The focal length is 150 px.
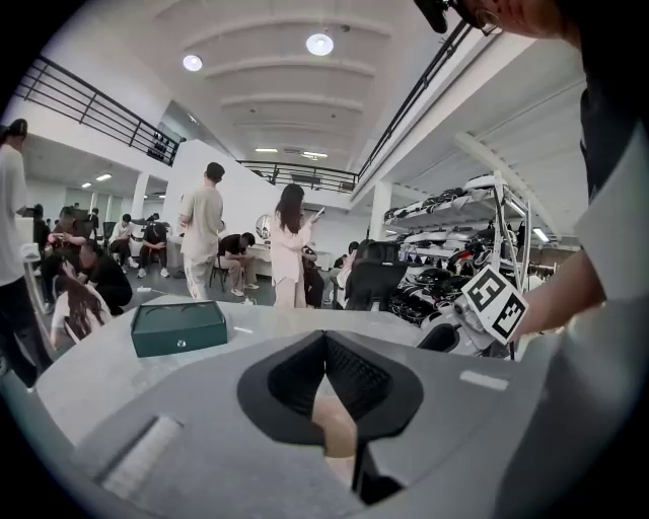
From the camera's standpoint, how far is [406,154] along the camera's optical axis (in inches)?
71.92

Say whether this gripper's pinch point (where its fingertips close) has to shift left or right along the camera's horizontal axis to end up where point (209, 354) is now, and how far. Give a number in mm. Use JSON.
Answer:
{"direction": "left", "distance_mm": 303}

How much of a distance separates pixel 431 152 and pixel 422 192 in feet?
6.349

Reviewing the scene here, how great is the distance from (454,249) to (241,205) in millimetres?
4288

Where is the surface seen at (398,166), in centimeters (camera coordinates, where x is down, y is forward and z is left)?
(-148.6, 218.2, -123.0)

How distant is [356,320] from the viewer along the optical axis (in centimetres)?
67.9

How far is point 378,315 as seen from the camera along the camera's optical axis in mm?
773

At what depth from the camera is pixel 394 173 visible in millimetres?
2422

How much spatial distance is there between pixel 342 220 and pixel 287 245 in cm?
483.4

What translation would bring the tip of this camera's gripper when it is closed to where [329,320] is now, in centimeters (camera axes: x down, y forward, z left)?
(23.3, 53.3, -1.5)

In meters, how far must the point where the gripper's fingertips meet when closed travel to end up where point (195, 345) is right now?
0.424

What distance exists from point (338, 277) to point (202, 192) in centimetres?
161.7

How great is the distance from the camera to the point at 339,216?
5.717 metres

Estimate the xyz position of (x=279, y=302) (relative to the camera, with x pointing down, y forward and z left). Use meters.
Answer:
(0.418, 1.306, 0.398)

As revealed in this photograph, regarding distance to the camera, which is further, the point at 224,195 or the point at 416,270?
the point at 224,195

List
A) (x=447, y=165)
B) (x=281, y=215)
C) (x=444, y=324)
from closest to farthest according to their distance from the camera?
(x=444, y=324) < (x=281, y=215) < (x=447, y=165)

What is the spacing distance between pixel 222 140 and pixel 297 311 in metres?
8.480

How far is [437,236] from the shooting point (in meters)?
1.409

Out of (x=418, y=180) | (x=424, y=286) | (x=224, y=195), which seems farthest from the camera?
(x=224, y=195)

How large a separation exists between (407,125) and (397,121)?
1281 mm

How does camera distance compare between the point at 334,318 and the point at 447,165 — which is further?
the point at 447,165

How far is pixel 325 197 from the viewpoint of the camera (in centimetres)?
507.5

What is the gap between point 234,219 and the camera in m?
3.550

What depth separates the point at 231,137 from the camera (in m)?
5.518

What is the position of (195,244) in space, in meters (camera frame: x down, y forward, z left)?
(-0.111, 1.250, 1.274)

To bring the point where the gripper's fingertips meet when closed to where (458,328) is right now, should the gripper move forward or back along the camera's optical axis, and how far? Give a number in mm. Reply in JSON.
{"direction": "forward", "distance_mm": 69}

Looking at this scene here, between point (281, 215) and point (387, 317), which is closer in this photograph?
point (387, 317)
